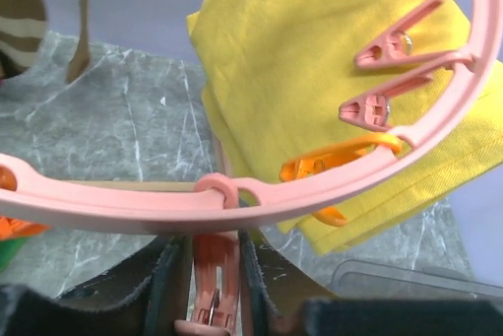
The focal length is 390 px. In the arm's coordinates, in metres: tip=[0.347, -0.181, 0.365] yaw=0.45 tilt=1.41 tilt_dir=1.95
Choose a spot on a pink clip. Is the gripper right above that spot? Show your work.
Pink clip: pixel (209, 332)
Spot straight below the gripper: (89, 331)
Gap right in the picture ≈ -0.011 m, ignoring height (the point only appears right of the landing spot because of the viewpoint)
Gap up in the picture ≈ -0.044 m
Picture right, in the arm's axes = (cos(yaw), sin(yaw)) = (cos(0.45), sin(0.45)) = (0.900, 0.435)
Picture up, in the arm's axes = (-sin(yaw), cos(yaw)) = (-0.435, 0.900)
Move = gap right × picture right + gap up × picture up = -0.011 × (0.900, 0.435) + (-0.044) × (-0.435, 0.900) = (0.009, -0.044) m
Target = tip + move = (0.347, -0.181) + (0.009, -0.044) = (0.356, -0.225) m
Length of the move = √(0.009² + (-0.044)²) = 0.045 m
Lined up (within 0.02 m)? 0.045 ≥ 0.02, so no
